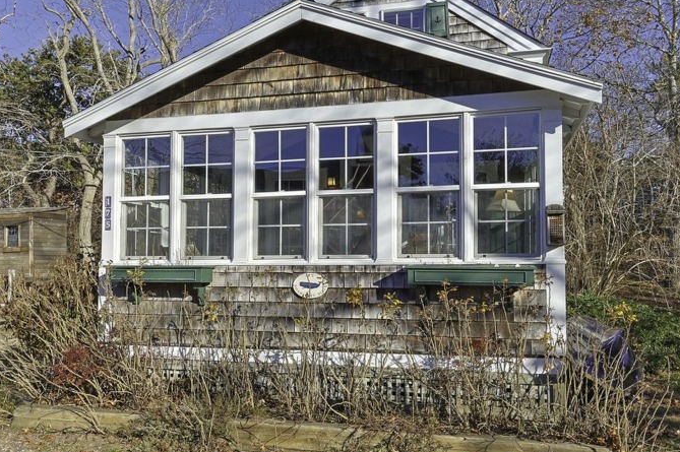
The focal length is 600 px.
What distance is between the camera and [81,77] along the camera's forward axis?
24.0 meters

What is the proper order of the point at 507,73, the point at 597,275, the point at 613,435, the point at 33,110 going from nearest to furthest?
the point at 613,435
the point at 507,73
the point at 597,275
the point at 33,110

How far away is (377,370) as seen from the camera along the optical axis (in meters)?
6.10

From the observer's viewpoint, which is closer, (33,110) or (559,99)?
(559,99)

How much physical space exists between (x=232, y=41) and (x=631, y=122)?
35.8 ft

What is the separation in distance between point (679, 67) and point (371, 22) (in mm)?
16300

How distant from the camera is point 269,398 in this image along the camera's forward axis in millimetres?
6202

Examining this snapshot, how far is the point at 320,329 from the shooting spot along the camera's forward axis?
649cm

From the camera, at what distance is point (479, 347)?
600cm

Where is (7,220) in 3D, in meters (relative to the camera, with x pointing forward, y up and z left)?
(17.53, 0.15, 9.80)

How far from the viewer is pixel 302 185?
23.0 ft

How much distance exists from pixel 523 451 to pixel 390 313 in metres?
1.91

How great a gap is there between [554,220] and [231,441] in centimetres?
374

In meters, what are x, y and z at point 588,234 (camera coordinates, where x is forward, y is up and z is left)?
(12.80, -0.17, -5.21)

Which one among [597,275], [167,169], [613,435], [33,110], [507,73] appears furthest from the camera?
[33,110]

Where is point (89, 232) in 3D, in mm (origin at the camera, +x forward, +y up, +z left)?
(21449, -217, 8991)

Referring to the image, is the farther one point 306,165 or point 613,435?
point 306,165

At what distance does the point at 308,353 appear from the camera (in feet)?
20.3

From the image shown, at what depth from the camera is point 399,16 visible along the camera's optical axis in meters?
10.8

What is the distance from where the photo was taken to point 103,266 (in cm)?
728

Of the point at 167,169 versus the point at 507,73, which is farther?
the point at 167,169

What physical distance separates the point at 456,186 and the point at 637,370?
2859 mm

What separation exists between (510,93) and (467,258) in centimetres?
179
